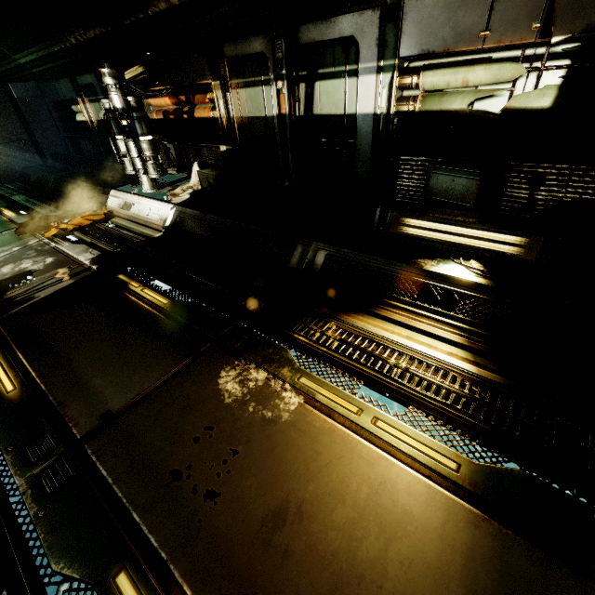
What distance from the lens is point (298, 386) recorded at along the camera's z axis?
2.71 m

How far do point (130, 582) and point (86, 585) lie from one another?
337 millimetres

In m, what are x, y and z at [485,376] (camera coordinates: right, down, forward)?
(1.68, 0.71, 2.66)

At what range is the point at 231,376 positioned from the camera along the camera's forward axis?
292 cm

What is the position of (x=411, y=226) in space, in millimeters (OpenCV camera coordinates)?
(1548, -967, 4043)

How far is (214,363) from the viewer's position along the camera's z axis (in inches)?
121

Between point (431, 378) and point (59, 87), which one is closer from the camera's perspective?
point (431, 378)

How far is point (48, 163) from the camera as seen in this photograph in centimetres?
1232

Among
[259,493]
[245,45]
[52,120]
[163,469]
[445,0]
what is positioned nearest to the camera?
[259,493]

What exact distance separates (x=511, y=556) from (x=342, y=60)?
19.4 feet

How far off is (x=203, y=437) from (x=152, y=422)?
50 centimetres

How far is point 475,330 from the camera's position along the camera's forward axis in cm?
308

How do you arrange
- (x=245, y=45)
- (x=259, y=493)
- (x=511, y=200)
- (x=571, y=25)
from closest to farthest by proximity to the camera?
(x=259, y=493) < (x=571, y=25) < (x=511, y=200) < (x=245, y=45)

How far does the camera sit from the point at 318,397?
2.60 meters

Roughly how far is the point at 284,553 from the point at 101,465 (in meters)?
1.53

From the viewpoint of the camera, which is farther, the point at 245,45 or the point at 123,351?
the point at 245,45

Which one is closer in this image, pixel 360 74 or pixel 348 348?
pixel 348 348

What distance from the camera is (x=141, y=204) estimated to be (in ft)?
22.5

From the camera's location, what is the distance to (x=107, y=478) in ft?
7.22

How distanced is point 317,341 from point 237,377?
2.96 ft

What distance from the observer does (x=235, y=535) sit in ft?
6.12

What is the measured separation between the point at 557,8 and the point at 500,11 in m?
0.53

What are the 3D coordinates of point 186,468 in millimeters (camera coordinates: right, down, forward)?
(-830, 1275, 2223)
